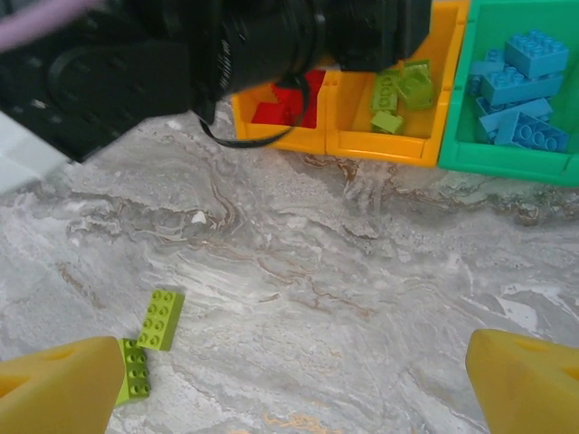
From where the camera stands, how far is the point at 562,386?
6.3 cm

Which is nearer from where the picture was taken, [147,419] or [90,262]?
[147,419]

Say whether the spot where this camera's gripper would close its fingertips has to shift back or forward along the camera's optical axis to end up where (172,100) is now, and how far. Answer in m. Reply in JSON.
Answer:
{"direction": "forward", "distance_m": 0.071}

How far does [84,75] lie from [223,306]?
0.303m

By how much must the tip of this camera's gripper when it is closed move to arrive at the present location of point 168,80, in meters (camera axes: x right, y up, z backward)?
(-0.055, 0.096, -0.063)

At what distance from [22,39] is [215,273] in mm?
319

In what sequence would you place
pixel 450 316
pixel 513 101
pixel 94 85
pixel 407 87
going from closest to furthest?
pixel 94 85, pixel 450 316, pixel 513 101, pixel 407 87

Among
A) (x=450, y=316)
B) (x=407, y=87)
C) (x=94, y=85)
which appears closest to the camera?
(x=94, y=85)

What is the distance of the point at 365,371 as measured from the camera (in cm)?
32.8

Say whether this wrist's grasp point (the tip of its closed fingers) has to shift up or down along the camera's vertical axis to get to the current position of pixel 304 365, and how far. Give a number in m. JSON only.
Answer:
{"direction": "down", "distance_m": 0.110}

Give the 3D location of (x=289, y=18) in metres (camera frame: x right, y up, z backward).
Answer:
(-0.001, 0.107, -0.189)

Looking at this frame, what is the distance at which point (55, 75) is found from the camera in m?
0.134

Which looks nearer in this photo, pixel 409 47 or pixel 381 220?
pixel 409 47

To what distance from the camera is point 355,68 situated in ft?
0.797

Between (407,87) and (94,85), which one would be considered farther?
(407,87)

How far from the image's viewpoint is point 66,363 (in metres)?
0.074

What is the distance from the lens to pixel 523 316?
1.011ft

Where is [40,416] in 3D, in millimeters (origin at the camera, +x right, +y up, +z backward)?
(-47, -37, -65)

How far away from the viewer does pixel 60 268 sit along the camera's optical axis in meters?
0.495

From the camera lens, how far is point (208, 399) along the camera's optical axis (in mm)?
360

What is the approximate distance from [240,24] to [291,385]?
311mm

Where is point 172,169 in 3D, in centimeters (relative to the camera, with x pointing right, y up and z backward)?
(-17.0, 6.9, -50.7)

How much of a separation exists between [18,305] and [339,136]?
494 mm

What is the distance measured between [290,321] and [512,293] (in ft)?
0.692

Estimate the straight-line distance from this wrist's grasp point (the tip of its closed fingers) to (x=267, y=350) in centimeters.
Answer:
28.9

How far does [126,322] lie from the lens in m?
0.427

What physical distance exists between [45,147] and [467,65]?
1.152 feet
